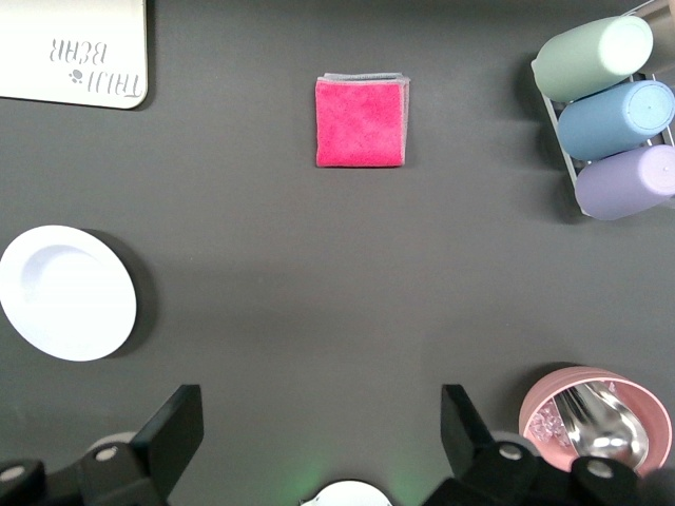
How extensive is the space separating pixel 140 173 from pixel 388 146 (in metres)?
0.368

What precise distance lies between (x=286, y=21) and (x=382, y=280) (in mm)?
384

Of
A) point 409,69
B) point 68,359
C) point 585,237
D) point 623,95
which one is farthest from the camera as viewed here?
point 68,359

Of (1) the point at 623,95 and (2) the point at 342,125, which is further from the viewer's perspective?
(2) the point at 342,125

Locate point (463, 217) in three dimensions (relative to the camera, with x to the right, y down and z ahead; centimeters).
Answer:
(17.6, -5.3, 58.5)

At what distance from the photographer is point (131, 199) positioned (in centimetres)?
61.6

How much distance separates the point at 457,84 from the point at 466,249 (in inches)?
8.96

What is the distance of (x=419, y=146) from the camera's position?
56.7cm

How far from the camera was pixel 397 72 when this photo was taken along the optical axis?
546 mm

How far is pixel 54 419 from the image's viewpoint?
721 millimetres

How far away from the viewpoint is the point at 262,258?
0.621 metres

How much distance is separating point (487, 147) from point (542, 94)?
96 millimetres

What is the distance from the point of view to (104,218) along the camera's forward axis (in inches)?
24.69

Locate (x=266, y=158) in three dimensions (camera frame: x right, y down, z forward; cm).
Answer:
(-10.7, -13.7, 58.6)

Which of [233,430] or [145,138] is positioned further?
[233,430]

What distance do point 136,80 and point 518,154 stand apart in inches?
21.33

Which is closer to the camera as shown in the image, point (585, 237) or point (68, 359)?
point (585, 237)

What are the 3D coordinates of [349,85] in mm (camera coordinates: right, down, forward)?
(11, -224, 541)

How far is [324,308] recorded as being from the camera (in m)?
0.633

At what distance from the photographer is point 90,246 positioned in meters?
0.603

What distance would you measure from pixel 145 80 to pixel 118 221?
21.4 cm

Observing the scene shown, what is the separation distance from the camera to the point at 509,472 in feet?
0.319

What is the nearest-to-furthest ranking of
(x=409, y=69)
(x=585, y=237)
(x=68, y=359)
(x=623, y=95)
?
(x=623, y=95)
(x=409, y=69)
(x=585, y=237)
(x=68, y=359)
